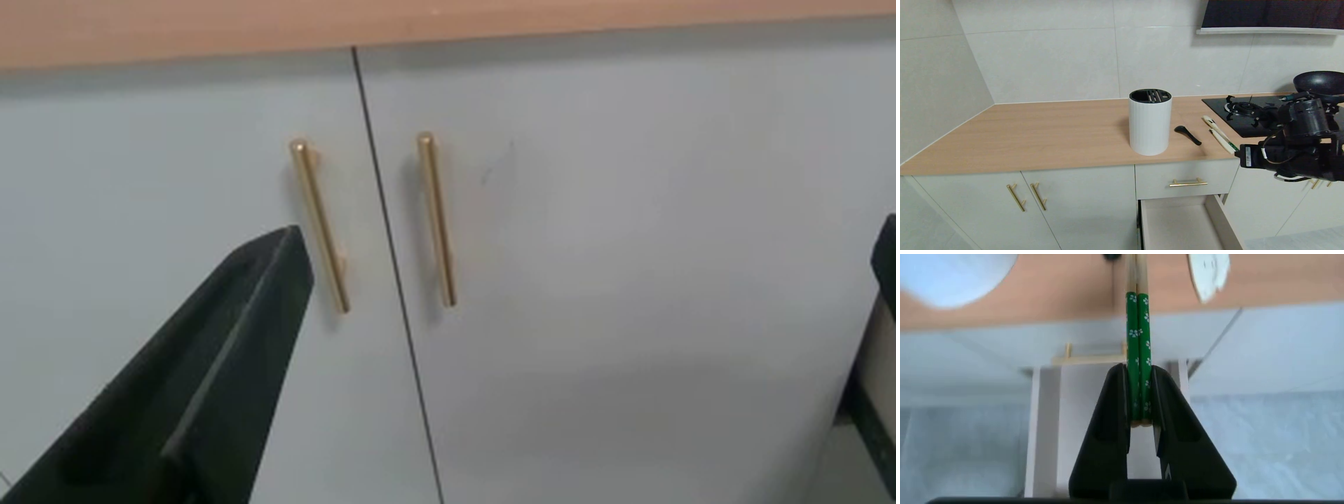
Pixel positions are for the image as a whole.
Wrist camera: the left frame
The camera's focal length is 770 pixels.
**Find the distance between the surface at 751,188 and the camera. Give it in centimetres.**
51.6 cm

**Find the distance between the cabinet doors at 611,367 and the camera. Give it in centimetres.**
62.9 cm

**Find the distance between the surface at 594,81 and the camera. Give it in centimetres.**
45.7 cm

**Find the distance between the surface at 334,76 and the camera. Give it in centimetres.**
45.0 cm

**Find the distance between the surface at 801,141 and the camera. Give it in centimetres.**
49.1 cm

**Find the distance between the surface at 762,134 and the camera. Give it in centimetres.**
48.7 cm

